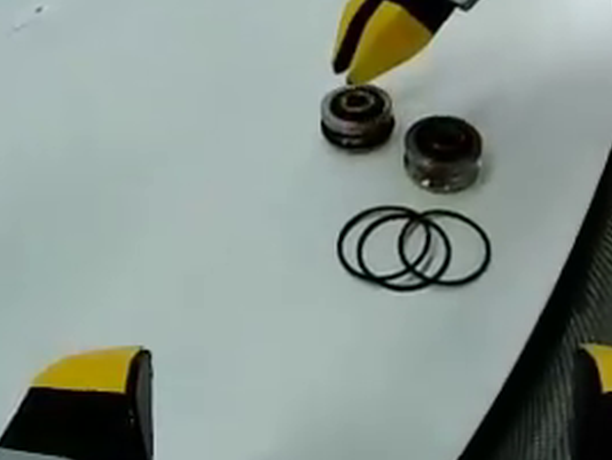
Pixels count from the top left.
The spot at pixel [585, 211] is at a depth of 222 mm.
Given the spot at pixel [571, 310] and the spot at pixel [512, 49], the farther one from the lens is the spot at pixel [512, 49].
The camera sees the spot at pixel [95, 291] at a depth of 237 mm.
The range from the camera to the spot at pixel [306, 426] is 185 mm.
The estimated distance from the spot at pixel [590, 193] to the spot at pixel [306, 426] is 186 mm.
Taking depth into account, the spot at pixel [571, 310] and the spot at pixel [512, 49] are 205 mm apart.
